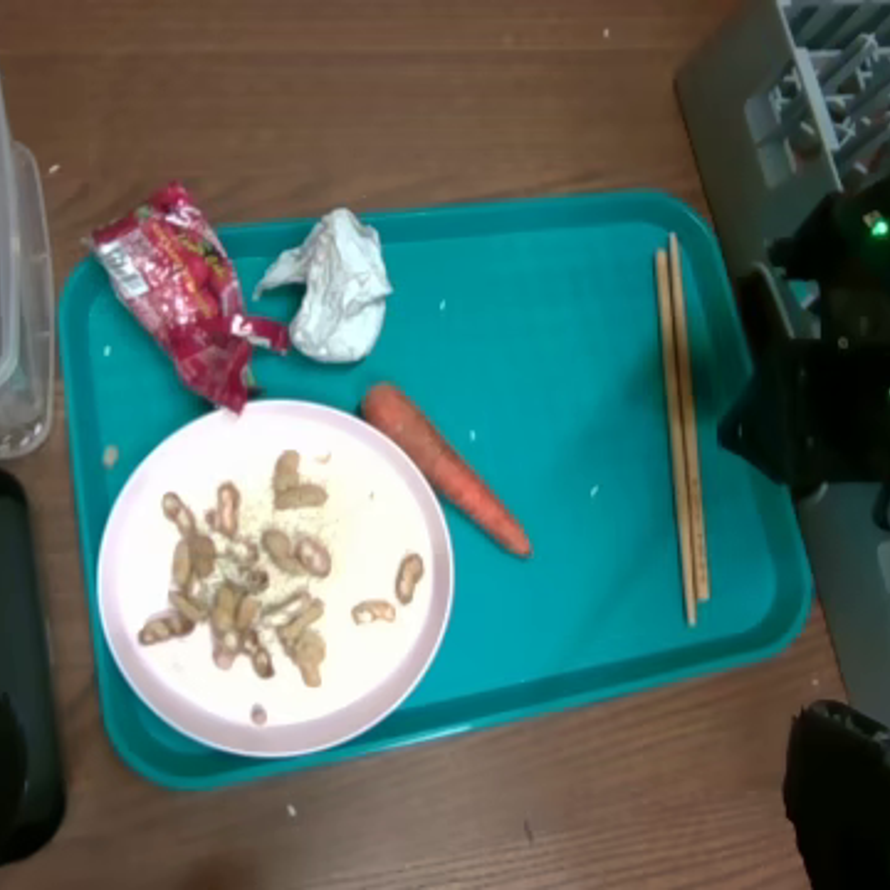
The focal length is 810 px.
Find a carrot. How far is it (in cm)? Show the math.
Position in the image: (391, 411)
Endpoints: (370, 391), (531, 552)
Span in the image = sqrt((531 - 370)**2 + (552 - 391)**2) = 228 px
Physical span ~ 12.9 cm
Distance = focal length * physical span / span in the image = 810 * 12.9 / 228 = 45.8 cm
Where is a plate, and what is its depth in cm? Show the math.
Position in the image: (374, 522)
Endpoints: (148, 705), (400, 453)
Span in the image = sqrt((400 - 148)**2 + (705 - 453)**2) = 356 px
Physical span ~ 18.6 cm
Distance = focal length * physical span / span in the image = 810 * 18.6 / 356 = 42.3 cm
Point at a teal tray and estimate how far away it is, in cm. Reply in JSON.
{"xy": [517, 347], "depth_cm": 49.9}
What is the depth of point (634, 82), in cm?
56.4
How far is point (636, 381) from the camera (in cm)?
50.9
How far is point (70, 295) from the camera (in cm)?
44.3
